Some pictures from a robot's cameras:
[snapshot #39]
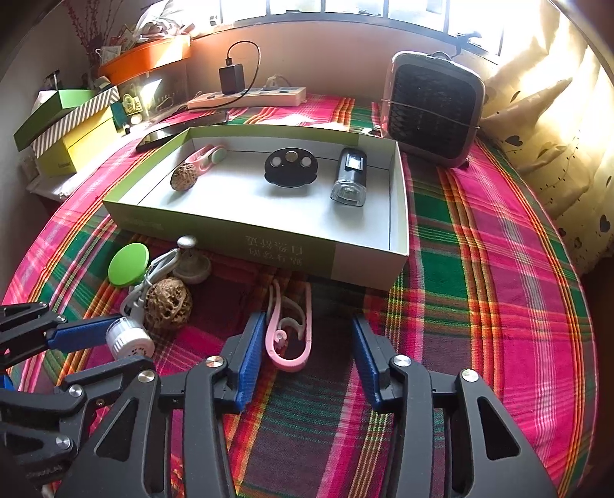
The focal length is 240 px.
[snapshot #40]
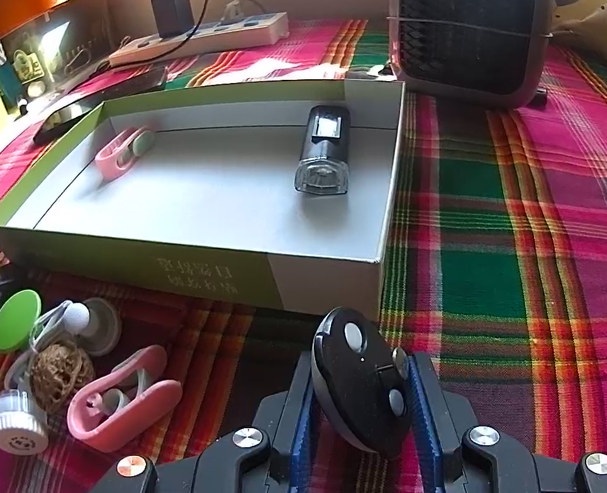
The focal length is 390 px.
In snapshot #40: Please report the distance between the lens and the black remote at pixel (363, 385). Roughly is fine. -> About 0.10 meters.
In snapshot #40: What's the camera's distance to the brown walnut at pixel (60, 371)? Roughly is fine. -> About 0.12 meters.
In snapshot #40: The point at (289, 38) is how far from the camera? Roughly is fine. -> About 0.43 meters.
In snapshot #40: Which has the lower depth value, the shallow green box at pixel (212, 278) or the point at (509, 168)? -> The shallow green box at pixel (212, 278).
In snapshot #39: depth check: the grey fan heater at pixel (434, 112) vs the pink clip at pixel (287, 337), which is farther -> The grey fan heater.
